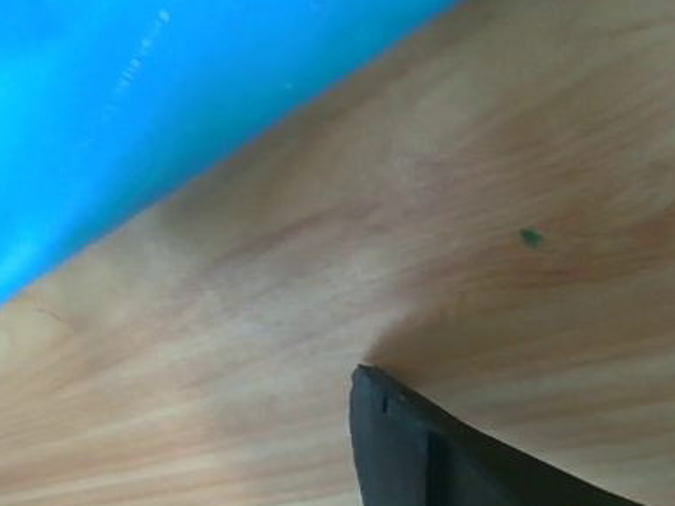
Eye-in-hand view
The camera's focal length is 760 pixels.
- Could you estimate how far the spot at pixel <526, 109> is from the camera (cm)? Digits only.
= 12.1
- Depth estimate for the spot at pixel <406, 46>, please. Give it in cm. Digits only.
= 12.3
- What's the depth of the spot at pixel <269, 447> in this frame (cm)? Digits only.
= 17.0
